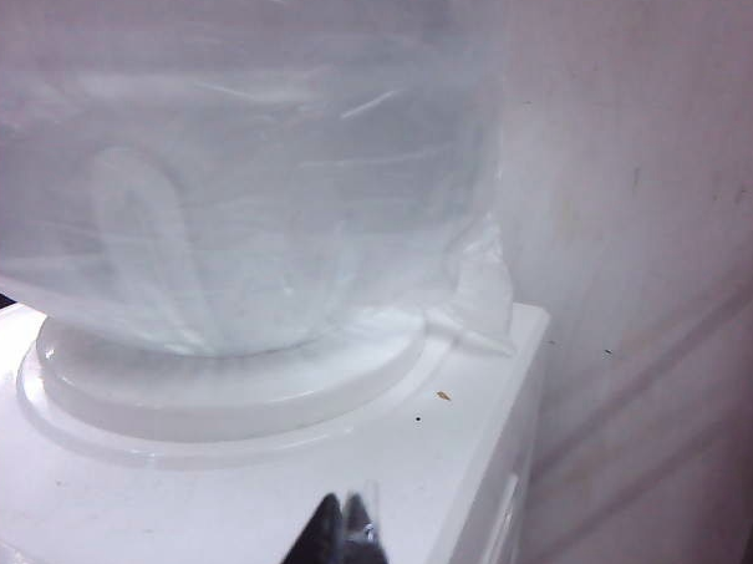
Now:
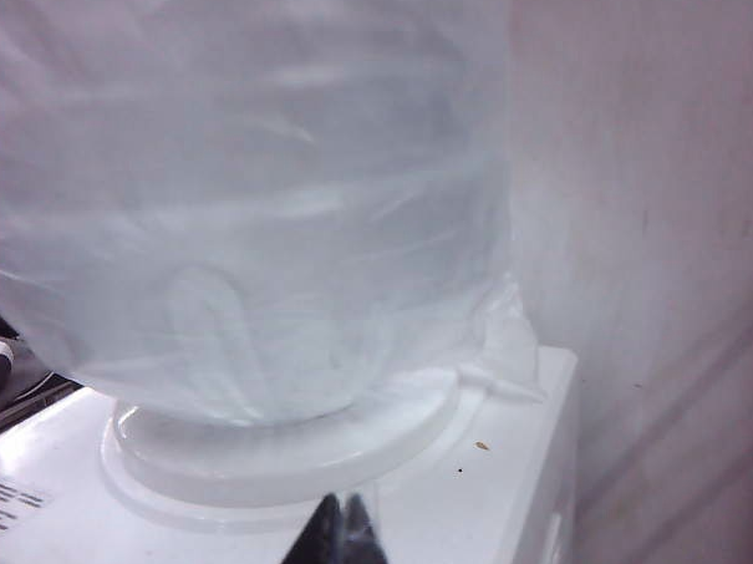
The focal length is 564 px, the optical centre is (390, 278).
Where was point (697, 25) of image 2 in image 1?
out of view
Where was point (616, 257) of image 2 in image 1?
[602, 214]
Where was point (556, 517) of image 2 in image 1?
[513, 477]
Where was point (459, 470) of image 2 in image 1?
[418, 418]
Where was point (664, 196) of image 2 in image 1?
[659, 152]
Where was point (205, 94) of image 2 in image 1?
out of view
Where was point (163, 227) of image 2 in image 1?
[86, 93]
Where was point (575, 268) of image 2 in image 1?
[557, 224]
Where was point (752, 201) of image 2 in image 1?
[751, 164]
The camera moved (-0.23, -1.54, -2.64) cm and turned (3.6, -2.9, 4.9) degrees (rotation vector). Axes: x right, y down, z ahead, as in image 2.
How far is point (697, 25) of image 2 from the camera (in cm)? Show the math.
Match in image 1: out of view, so can't triangulate
Estimated depth ~ 32.1 cm
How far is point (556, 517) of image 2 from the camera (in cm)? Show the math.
Match in image 1: (513, 477)
Lens distortion: small
With the camera's turn undone = (513, 477) rotated by (-3.6, 2.9, -4.9) degrees = (565, 508)
Parallax in x = 565 - 556 = 9 px, too small to triangulate
Estimated depth ~ 32.9 cm
